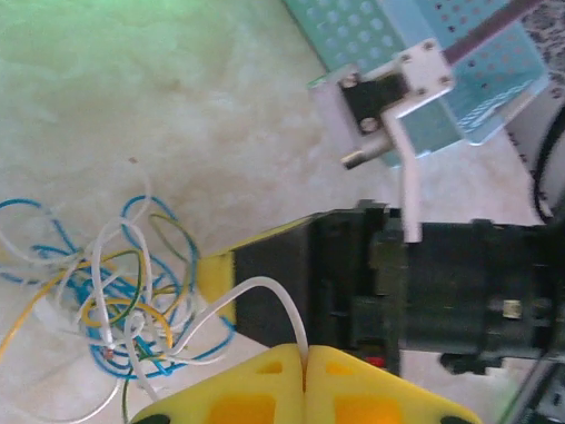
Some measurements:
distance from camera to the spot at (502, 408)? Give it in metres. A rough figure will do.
It's about 0.37 m away.
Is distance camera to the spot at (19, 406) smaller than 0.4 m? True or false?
True.
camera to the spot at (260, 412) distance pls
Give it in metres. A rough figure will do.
0.07 m or so.
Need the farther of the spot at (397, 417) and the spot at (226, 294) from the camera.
The more distant is the spot at (226, 294).
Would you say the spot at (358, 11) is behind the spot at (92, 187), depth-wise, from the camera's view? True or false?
True.
